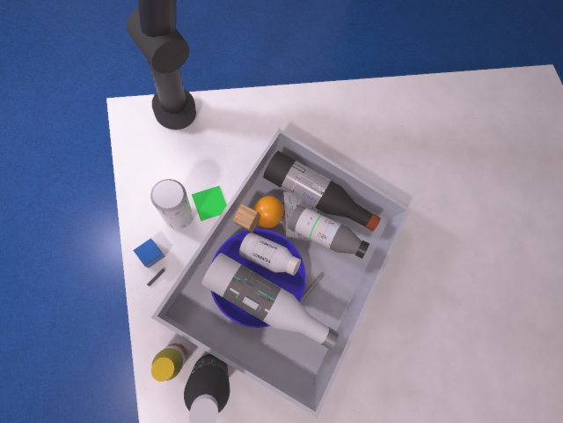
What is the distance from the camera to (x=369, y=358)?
0.620 m

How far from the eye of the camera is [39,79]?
1.343 m

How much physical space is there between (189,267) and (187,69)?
122.5 centimetres

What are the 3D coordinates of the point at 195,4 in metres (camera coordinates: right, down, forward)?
(-0.414, -0.996, 1.582)

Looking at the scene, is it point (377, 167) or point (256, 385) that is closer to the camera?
point (256, 385)

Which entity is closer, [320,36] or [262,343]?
[262,343]

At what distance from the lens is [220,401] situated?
40.5cm

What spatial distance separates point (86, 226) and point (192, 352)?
0.887 meters

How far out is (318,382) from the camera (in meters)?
0.560

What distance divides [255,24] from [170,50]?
1.322 meters

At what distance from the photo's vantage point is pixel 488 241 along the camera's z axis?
0.735 m

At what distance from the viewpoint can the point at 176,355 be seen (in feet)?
1.576

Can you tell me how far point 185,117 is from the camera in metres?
0.650

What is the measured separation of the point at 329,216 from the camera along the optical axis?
0.681m

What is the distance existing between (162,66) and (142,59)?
114.0 centimetres

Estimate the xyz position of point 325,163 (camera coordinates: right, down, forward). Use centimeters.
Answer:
(8.6, -9.4, 64.4)

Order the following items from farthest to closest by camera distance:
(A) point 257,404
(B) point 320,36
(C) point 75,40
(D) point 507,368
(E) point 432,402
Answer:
(B) point 320,36
(C) point 75,40
(D) point 507,368
(E) point 432,402
(A) point 257,404
